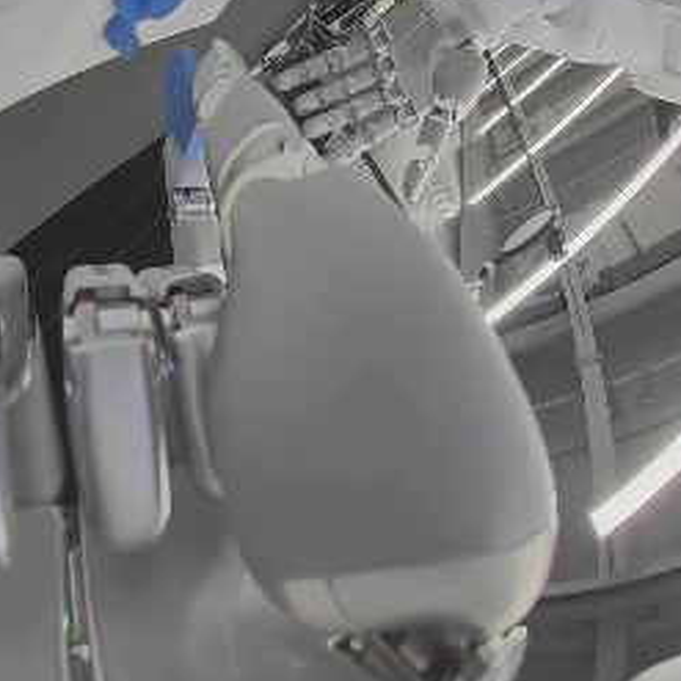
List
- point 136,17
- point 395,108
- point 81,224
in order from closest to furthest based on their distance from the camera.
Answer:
point 136,17, point 395,108, point 81,224

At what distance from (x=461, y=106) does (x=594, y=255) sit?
389.0 centimetres

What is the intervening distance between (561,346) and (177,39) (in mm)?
3580

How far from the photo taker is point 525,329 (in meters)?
3.503

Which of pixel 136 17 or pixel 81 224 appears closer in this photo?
pixel 136 17

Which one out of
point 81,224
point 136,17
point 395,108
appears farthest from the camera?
point 81,224

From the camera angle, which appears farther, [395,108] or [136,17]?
[395,108]

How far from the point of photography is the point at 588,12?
9.75 inches

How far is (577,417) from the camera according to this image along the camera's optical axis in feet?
9.184

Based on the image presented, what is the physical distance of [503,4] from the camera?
0.770ft

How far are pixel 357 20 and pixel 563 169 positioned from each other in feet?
15.014

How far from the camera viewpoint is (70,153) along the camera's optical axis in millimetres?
296

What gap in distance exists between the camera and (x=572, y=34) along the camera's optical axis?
26.8 cm

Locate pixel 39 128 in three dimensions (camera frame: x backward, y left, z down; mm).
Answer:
(-203, 231, -121)

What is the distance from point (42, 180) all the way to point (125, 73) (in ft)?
0.476

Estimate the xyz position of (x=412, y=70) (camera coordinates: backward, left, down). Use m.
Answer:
(-0.289, -0.070, -0.185)

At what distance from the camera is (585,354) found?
2.540m

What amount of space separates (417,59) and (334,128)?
9.1cm

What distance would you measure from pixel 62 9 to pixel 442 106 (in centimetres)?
26.2

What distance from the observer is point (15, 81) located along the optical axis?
0.130 metres

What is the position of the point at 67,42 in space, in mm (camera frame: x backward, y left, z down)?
(-145, 157, -133)

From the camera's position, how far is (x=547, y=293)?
11.032ft
